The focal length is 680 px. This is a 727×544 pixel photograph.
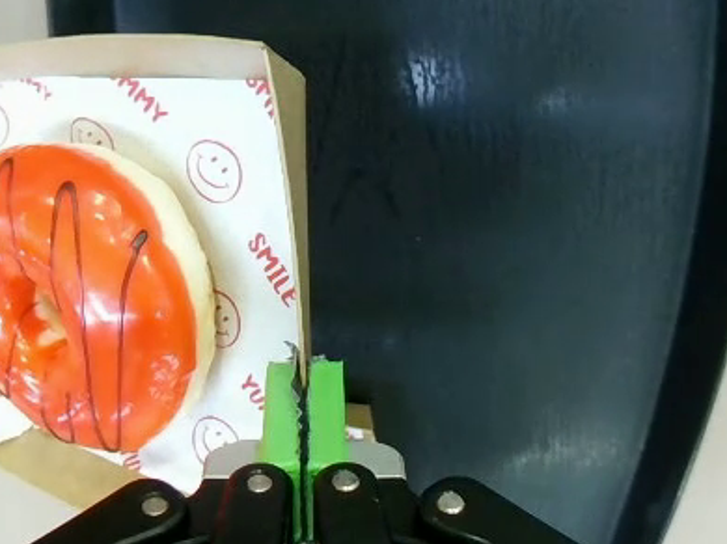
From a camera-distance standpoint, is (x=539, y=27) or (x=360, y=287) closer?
(x=539, y=27)

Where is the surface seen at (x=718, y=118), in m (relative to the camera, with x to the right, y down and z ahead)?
(0.142, -0.058, 0.239)

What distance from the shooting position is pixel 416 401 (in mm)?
313

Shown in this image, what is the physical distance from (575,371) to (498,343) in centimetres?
3.8

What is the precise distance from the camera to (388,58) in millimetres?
253

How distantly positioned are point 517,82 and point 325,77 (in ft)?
0.248

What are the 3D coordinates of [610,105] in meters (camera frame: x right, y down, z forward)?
(0.097, -0.063, 0.246)

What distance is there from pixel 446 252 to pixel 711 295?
114 mm

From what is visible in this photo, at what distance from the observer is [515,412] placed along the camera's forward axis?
30.8cm

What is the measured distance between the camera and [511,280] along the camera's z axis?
0.282m

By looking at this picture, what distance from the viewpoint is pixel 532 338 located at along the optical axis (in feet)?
0.954

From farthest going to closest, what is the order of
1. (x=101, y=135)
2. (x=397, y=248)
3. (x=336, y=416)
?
(x=397, y=248), (x=101, y=135), (x=336, y=416)

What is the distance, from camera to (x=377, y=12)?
0.247m

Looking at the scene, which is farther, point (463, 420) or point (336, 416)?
point (463, 420)

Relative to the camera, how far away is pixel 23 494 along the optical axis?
410mm

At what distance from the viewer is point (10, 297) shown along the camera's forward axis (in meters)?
0.159

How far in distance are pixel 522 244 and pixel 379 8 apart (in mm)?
111

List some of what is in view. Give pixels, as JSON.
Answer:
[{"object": "cardboard box", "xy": [105, 58]}, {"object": "red donut", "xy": [112, 319]}]
